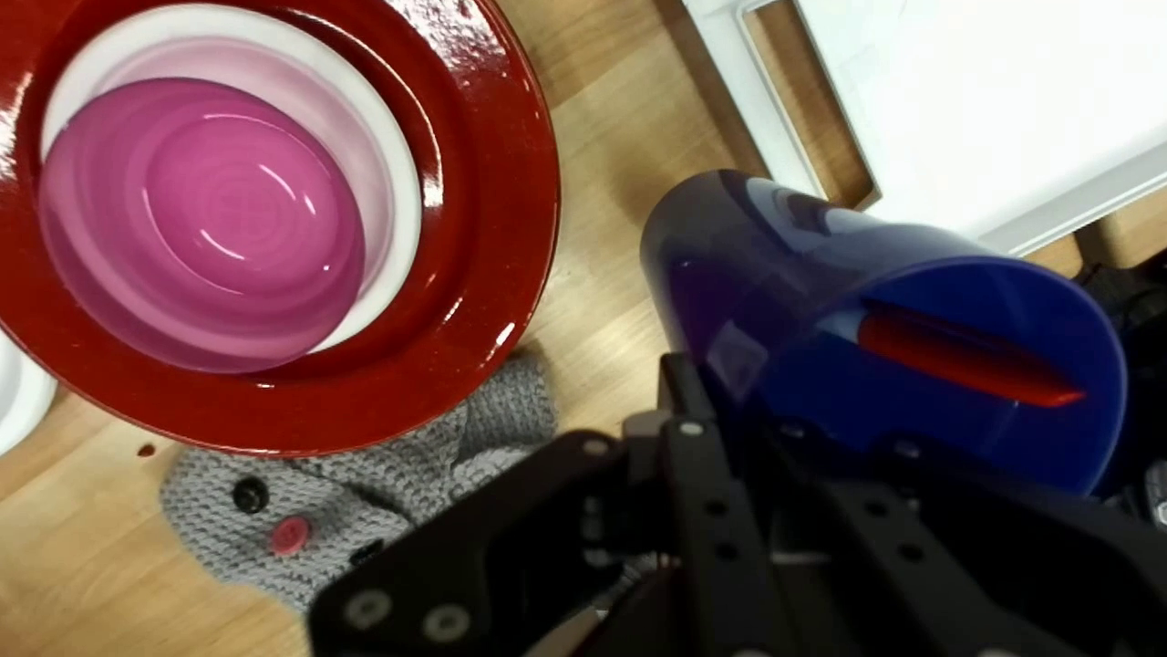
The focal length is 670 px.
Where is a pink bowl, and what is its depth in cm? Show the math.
Pixel: (201, 220)
Edges: (124, 341), (278, 109)
Apparent size = √((278 - 124)² + (341 - 109)²) = 278 px
Physical size ≈ 11.5 cm
Depth = focal length · physical size / apparent size = 670 · 11.5 / 278 = 27.7 cm
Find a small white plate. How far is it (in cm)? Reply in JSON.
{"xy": [407, 205], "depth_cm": 29.6}
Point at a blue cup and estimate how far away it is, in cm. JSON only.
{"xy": [802, 264], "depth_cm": 15.6}
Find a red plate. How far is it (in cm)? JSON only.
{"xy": [500, 227], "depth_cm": 30.5}
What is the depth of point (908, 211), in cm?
34.0
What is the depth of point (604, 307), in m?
0.34
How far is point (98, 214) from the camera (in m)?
0.27
